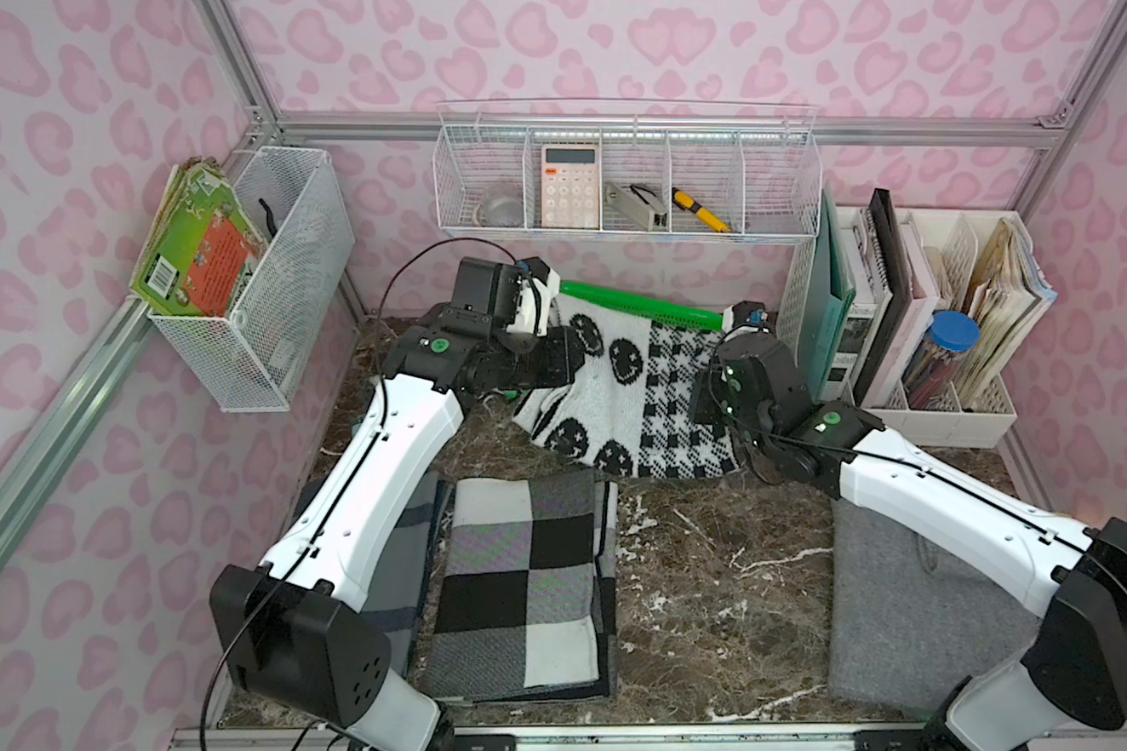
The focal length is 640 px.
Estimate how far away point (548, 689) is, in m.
0.797
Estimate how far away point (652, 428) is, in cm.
84.5
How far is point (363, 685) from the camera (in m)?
0.463
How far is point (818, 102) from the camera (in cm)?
96.1
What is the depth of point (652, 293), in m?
1.235
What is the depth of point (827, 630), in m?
0.845
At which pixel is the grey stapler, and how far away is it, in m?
(650, 213), 0.909 m
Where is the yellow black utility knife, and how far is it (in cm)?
(709, 219), 99.5 cm
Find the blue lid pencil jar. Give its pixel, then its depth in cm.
(930, 381), 98.1 cm
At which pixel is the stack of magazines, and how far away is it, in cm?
(1009, 290), 88.8 cm
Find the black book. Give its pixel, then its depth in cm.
(882, 209), 93.5 cm
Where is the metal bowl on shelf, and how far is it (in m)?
(497, 212), 0.963 m
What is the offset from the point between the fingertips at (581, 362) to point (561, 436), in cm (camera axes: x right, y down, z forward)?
-2.4, 9.1, -1.9
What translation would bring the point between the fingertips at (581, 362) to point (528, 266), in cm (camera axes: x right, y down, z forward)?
-5.4, -10.7, -8.0
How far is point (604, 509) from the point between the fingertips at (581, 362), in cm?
27.0
